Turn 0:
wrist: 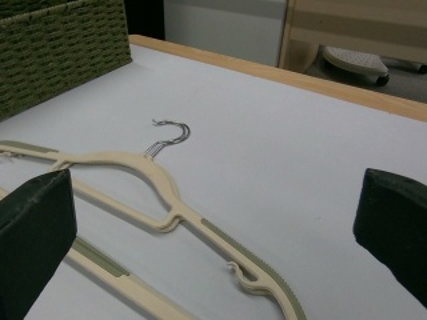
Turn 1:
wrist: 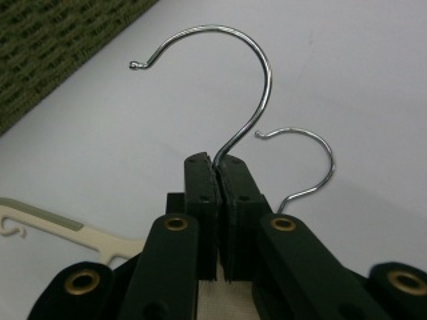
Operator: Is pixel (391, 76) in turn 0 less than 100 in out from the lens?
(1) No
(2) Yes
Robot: 2
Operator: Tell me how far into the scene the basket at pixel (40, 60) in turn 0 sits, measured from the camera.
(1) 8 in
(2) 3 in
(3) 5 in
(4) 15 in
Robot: 4
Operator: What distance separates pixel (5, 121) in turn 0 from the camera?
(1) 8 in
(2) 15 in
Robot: 2
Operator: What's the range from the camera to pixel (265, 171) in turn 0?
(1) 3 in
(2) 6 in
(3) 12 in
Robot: 3
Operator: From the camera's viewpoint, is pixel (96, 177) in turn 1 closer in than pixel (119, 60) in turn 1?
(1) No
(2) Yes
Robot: 2
